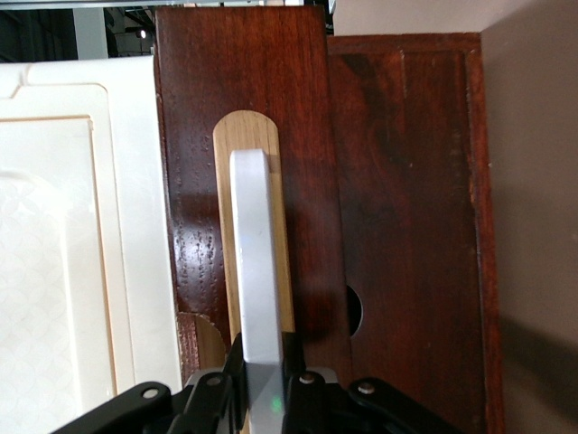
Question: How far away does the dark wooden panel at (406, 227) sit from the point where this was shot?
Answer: 221 millimetres.

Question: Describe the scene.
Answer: A black gripper is in front of dark reddish-brown wooden furniture, with a long white bar and a pale wooden strip in the middle. A white panel with raised molding is on the left. A plain beige-brown wall is on the right.

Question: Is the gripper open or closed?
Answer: It's hard to tell, because the white bar and the bottom edge of the photo hide much of the gripper.

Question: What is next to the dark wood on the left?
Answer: A white panel with raised molding is next to the dark wood on its left side.

